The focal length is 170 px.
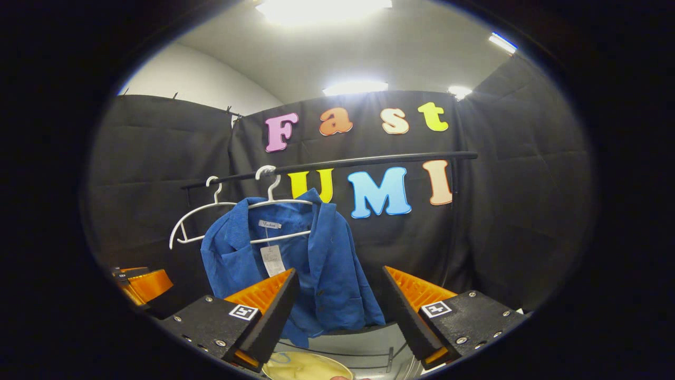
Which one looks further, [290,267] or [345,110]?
[345,110]

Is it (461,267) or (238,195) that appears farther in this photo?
(238,195)

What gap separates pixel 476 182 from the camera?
2.419ft

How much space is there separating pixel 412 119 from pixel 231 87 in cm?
223.2

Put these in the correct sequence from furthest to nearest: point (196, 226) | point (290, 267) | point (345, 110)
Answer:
1. point (345, 110)
2. point (196, 226)
3. point (290, 267)

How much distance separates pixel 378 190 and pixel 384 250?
16.29 inches

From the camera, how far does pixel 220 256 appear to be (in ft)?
0.999

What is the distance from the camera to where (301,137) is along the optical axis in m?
1.146

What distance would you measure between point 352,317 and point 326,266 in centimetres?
27.0

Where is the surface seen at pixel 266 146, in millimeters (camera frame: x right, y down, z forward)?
(-557, -415, 1182)

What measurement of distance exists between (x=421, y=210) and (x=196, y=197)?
1458 mm

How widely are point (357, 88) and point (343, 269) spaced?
323.7 centimetres

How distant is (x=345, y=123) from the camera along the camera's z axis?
1.066 meters

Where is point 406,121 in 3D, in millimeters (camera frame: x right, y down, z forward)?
(454, -551, 960)

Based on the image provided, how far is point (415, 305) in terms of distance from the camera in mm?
75

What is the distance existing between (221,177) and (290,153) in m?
0.605

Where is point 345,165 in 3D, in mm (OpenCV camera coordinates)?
(15, -65, 332)

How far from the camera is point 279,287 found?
4.20 inches

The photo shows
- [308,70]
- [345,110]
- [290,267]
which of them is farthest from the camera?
[308,70]

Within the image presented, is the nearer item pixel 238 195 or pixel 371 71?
pixel 238 195

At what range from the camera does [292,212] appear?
442 mm

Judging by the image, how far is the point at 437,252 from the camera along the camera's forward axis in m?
0.870

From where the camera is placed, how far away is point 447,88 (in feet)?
6.890
